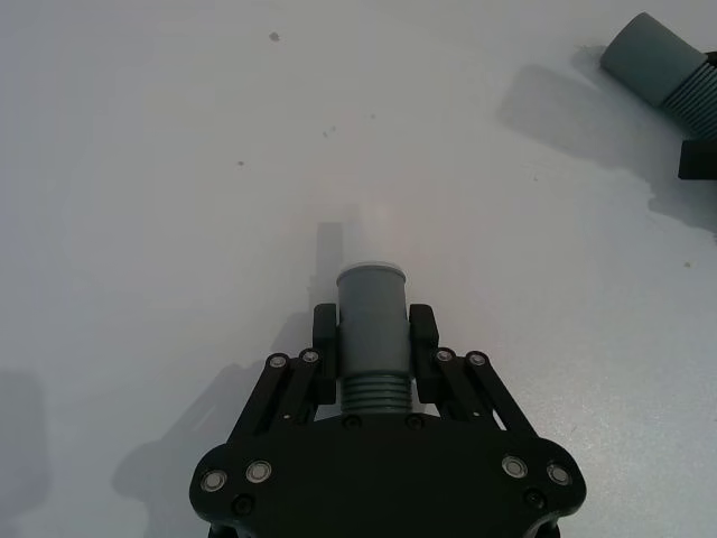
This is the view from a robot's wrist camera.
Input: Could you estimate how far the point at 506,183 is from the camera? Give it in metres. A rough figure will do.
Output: Estimated at 0.22 metres.
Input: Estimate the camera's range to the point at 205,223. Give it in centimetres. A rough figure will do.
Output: Roughly 19 centimetres from the viewpoint.
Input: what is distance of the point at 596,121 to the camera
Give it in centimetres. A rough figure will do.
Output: 24 centimetres.
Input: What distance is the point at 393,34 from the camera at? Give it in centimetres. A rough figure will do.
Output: It's about 25 centimetres away.
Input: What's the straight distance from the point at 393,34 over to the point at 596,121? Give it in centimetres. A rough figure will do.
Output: I'd say 12 centimetres.
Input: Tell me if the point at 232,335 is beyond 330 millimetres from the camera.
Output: Nope
